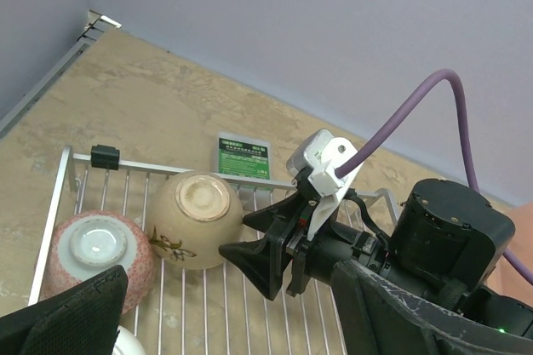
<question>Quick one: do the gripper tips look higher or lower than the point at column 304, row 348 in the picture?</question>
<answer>higher</answer>
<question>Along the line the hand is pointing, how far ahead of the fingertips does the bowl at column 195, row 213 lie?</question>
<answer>roughly 17.0 cm</answer>
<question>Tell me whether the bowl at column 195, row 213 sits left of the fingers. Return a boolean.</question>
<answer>true</answer>
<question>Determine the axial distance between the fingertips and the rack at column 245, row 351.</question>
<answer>roughly 8.3 cm</answer>
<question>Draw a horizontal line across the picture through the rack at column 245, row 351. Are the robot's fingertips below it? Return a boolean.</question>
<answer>false</answer>
